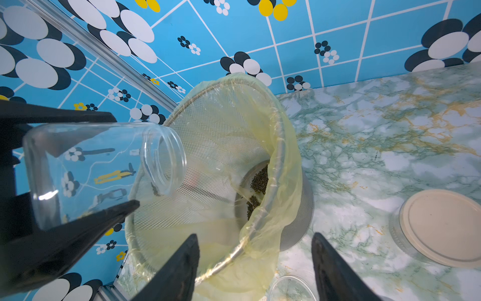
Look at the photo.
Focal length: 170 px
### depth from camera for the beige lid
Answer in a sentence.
In camera coordinates, the beige lid has a depth of 20.5 cm.

